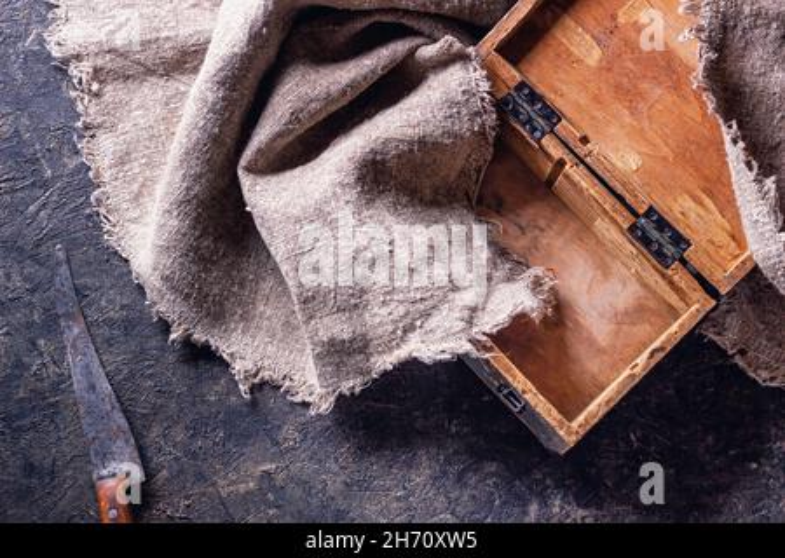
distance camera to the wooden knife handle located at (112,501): 80.2 cm
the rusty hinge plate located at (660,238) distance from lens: 74.2 cm
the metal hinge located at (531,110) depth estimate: 75.6 cm
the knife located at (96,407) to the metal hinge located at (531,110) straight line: 31.7 cm
